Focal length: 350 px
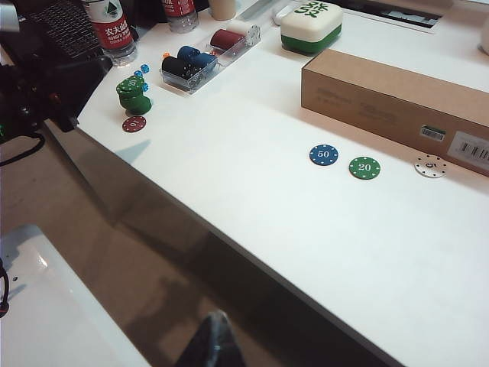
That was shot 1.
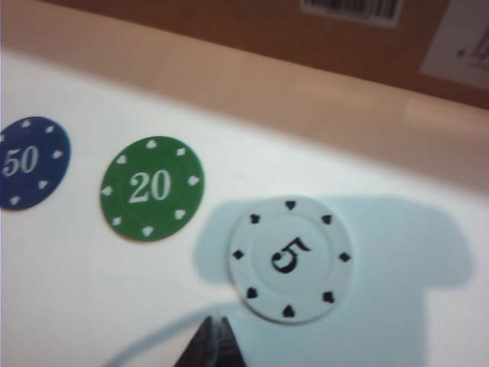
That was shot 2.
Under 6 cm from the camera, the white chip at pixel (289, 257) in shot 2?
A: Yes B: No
B: No
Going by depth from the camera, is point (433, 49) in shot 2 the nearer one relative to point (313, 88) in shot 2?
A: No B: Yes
B: Yes
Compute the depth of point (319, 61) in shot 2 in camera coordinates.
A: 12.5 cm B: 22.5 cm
A: 12.5 cm
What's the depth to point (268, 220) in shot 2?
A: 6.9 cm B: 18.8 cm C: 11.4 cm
C: 11.4 cm
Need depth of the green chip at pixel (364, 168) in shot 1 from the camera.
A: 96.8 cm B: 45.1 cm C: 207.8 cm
B: 45.1 cm
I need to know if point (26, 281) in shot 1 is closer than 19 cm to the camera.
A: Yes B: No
B: No
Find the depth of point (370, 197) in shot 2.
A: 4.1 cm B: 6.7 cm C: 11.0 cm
C: 11.0 cm
